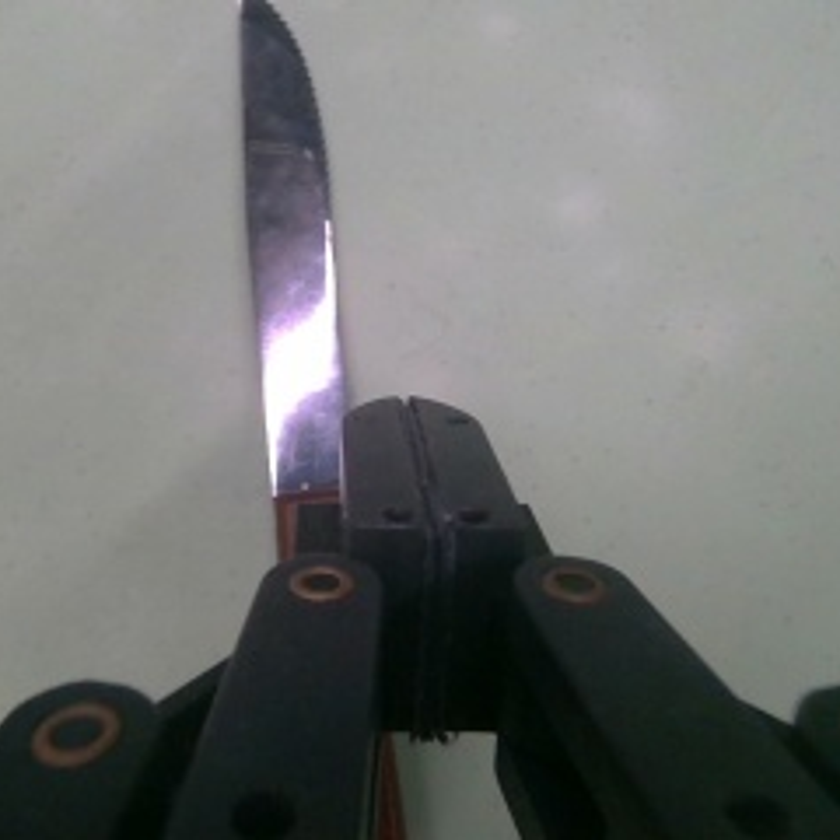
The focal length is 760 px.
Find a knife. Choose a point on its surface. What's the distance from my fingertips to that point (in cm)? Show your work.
Where the fingertips would meet: at (391, 470), depth ~ 11.4 cm
Knife: at (285, 176), depth ~ 14.3 cm
Ahead = object depth - fingertip depth = 14.3 - 11.4 = 2.9 cm
Right of the fingertips ~ -1.7 cm
Down from the fingertips ~ -5.3 cm
Total distance = sqrt(ahead**2 + right**2 + down**2) = sqrt(2.9**2 + (-1.7)**2 + (-5.3)**2) = 6.3 cm
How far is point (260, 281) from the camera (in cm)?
13.7
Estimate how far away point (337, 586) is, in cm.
7.1
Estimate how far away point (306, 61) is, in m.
0.15
